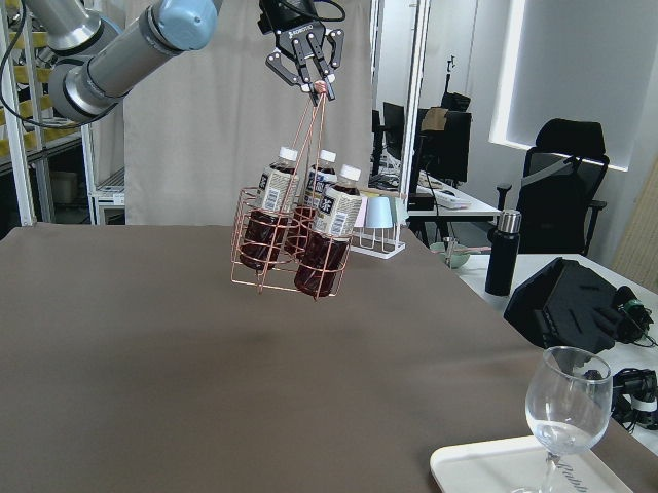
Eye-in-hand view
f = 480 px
[request] How much distance separates the camera from the point at (x=141, y=252)? Give it in centimetres. Round it.
[reply] 126
[request] How far off is the point at (x=194, y=462) from the point at (x=130, y=334)? Give it in centimetres. Round it.
[reply] 36
[request] the camera and the point at (x=235, y=52) less than 400 cm apart? True or false?
[reply] true
[request] Along the viewing direction, how far away is the point at (x=161, y=202)? Give it in centimetres. Round it.
[reply] 206
